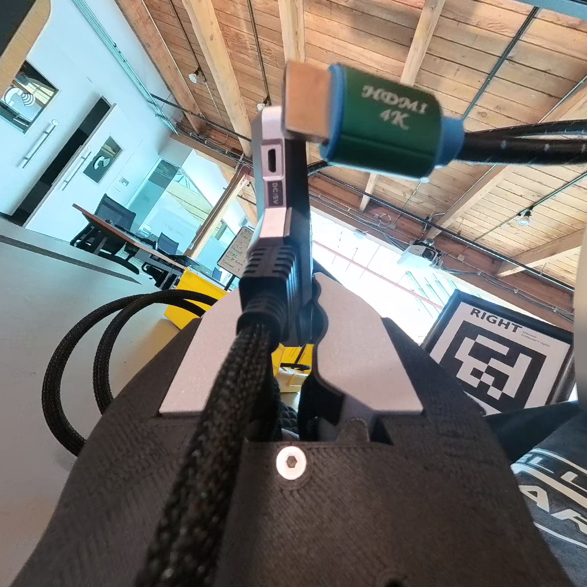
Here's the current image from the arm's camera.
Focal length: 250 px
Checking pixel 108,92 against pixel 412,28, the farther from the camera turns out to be pixel 108,92.
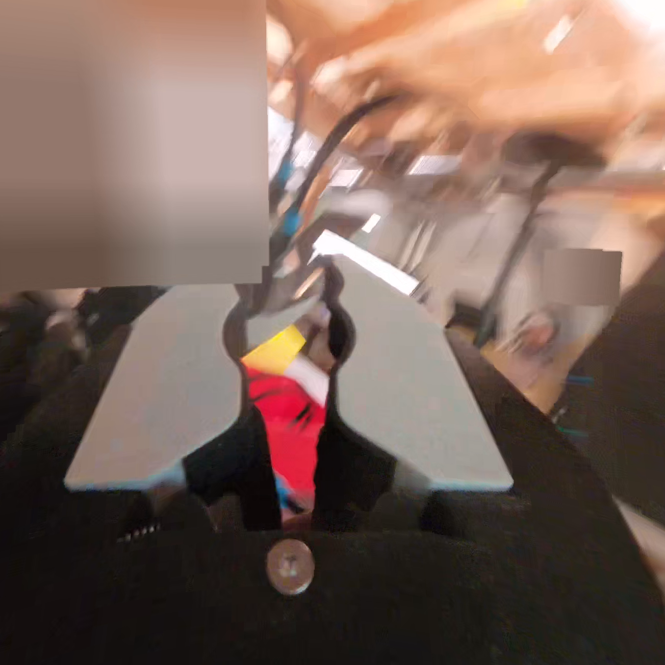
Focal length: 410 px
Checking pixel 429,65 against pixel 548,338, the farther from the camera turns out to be pixel 548,338.
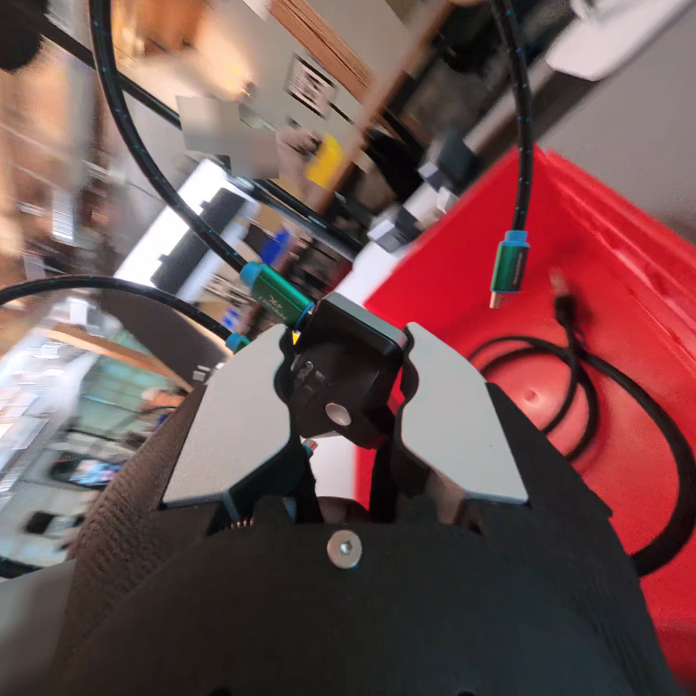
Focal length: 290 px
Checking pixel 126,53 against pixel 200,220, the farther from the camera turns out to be pixel 126,53.
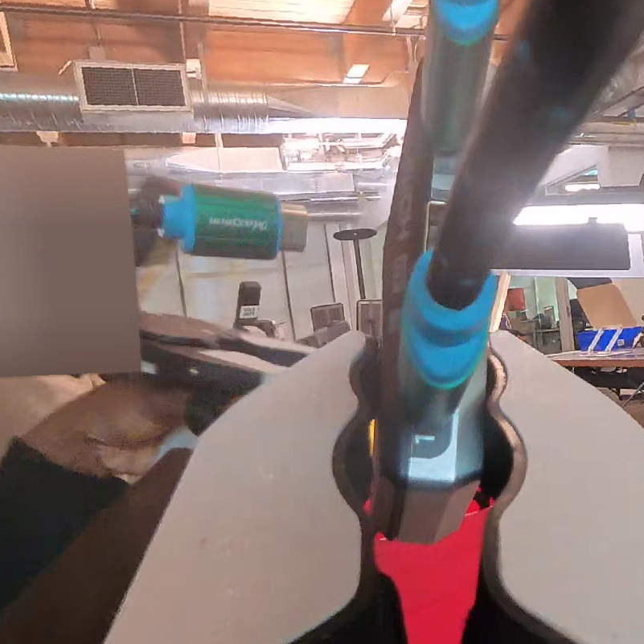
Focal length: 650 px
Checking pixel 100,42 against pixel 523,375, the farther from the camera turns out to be pixel 100,42.
